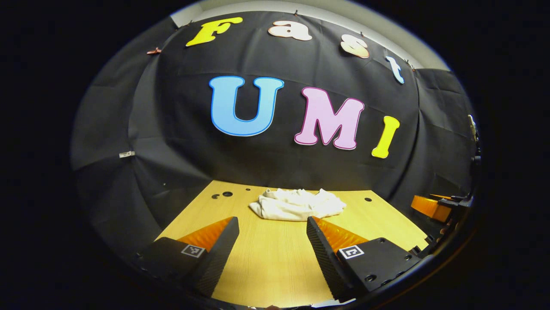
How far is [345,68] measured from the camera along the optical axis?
0.422 metres

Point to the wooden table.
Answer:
[275, 267]

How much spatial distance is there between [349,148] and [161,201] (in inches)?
41.44

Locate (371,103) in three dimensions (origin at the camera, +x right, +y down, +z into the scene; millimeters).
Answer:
(461, -291, 479)

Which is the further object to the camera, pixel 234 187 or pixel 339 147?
pixel 234 187

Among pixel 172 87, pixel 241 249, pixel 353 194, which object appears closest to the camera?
pixel 241 249

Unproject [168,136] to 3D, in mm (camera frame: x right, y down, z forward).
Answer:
(-537, -121, 543)

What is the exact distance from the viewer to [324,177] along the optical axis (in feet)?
2.060

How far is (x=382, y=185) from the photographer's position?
2.172 ft

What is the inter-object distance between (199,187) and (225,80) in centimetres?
65.1

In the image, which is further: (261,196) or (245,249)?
(261,196)

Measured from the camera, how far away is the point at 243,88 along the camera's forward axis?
46.3 centimetres

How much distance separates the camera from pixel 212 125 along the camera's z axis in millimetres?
533

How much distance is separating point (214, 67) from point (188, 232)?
2.417ft

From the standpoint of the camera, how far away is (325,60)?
0.414 meters

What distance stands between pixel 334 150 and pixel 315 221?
51.6 cm

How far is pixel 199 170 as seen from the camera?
25.36 inches

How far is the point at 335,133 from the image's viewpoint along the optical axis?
1.782ft
